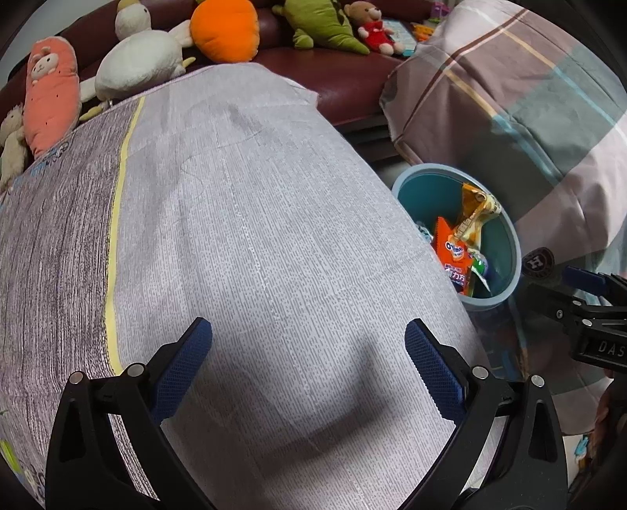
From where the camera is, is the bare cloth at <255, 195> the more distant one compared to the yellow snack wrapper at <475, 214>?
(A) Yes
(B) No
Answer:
(B)
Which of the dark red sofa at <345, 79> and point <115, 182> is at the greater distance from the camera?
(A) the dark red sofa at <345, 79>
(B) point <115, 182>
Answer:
(A)
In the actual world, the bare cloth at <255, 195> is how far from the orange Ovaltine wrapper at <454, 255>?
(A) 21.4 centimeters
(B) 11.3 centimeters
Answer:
(A)
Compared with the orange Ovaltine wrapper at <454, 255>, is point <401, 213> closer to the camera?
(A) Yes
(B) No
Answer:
(A)
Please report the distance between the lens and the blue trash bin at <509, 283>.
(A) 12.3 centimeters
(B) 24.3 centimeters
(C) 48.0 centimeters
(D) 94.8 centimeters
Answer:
(B)
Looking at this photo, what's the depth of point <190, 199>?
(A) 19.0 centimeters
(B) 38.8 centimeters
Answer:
(A)
